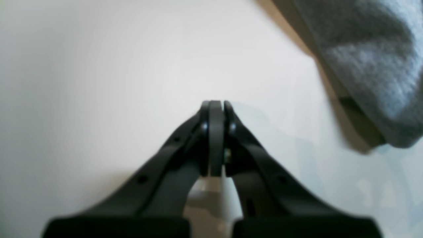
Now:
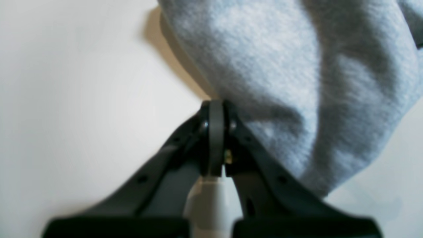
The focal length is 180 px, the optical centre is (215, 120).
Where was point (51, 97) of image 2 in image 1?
[137, 30]
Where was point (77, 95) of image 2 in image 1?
[160, 28]
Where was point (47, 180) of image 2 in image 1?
[131, 109]
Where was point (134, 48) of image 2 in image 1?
out of view
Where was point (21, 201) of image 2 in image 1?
[110, 126]
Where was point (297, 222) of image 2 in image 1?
on the gripper
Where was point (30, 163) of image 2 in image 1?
[118, 93]
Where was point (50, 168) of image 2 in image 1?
[134, 99]
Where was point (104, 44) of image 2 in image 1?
out of view
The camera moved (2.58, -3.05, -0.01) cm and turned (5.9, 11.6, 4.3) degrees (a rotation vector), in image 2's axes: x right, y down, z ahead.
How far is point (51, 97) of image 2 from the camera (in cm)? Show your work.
Same point in image 1: (137, 30)
Lens distortion: small
With the camera's turn undone = (137, 30) rotated by (-5.9, -11.6, -4.3) degrees = (87, 51)
Shift in y = 51 - 97 = -46 px
Pixels from centre = 51 - 120 = -69 px
Depth = (focal length · move down - pixels from centre · move ahead) / shift = (180 · (-3.05) - (-69) · (-0.01)) / (-46) = (-549 - 0.69) / (-46) = -549.69 / (-46) = 11.9 cm
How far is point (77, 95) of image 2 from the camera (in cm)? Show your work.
Same point in image 1: (160, 28)
Lens distortion: small
With the camera's turn undone = (160, 28) rotated by (-5.9, -11.6, -4.3) degrees = (114, 49)
Shift in y = 49 - 95 = -46 px
Pixels from centre = 49 - 120 = -71 px
Depth = (focal length · move down - pixels from centre · move ahead) / shift = (180 · (-3.05) - (-71) · (-0.01)) / (-46) = (-549 - 0.71) / (-46) = -549.71 / (-46) = 12.0 cm
